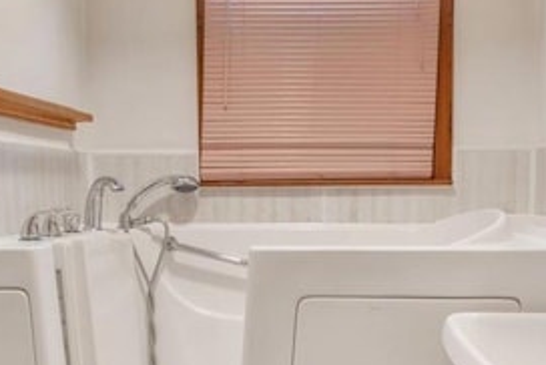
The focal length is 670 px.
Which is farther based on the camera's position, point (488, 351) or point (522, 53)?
point (522, 53)

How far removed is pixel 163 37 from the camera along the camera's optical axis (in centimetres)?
254

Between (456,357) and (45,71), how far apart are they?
1.58m

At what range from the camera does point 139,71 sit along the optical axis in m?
2.55

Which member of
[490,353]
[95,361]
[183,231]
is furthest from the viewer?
[183,231]

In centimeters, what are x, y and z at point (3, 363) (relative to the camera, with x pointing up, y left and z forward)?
(-40, 58, 144)

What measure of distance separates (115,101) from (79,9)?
340mm

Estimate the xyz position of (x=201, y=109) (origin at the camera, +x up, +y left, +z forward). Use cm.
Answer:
(26, 26, 251)

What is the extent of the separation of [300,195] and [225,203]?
0.91 ft

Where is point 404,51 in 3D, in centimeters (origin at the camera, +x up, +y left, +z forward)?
(47, -48, 245)

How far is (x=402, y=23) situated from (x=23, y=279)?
162cm

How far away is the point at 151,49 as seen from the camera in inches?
100

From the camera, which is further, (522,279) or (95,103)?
(95,103)

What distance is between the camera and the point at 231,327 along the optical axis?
2.15 m

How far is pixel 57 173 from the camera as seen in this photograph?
216 centimetres

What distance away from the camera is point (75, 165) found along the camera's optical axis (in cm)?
235

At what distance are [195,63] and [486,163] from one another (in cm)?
114

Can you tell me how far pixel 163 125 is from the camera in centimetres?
254

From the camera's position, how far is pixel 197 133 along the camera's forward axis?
252 cm

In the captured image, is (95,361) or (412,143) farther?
(412,143)

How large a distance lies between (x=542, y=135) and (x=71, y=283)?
1.68 m

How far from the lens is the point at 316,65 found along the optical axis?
8.11ft

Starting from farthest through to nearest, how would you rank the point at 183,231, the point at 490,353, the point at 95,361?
1. the point at 183,231
2. the point at 95,361
3. the point at 490,353
